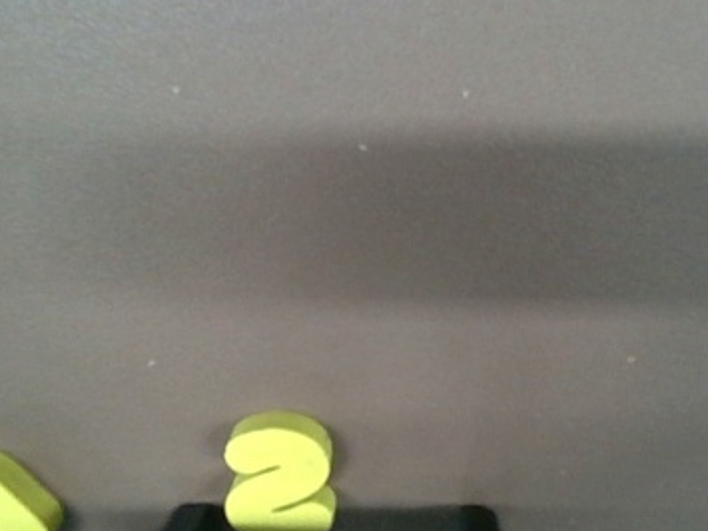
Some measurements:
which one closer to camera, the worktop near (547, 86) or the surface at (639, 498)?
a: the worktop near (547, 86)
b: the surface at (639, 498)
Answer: a
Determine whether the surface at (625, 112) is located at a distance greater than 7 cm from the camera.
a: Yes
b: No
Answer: a
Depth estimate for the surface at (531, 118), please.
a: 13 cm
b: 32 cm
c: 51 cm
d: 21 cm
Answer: a
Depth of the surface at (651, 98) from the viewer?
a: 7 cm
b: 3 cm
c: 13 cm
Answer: c
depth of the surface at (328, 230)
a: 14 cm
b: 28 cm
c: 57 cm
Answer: a
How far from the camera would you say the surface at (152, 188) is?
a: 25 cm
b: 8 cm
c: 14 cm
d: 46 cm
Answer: c
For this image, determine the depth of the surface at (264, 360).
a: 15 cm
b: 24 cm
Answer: a
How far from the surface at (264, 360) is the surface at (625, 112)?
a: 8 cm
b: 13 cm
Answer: a
